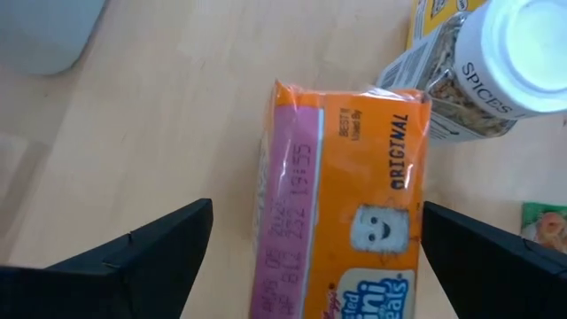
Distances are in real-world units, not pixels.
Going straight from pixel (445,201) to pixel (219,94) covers 0.170 m.
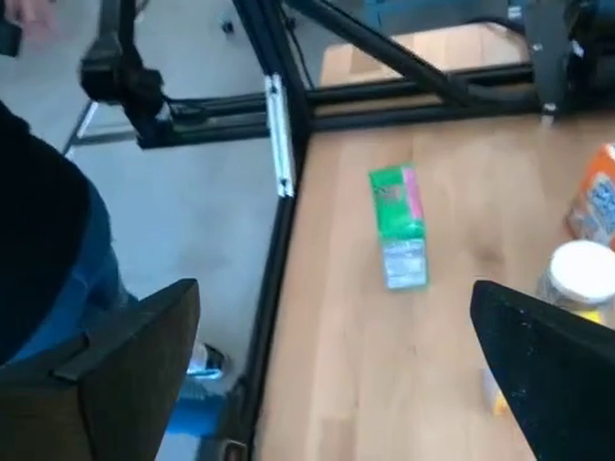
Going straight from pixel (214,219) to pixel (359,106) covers 1.196 m.
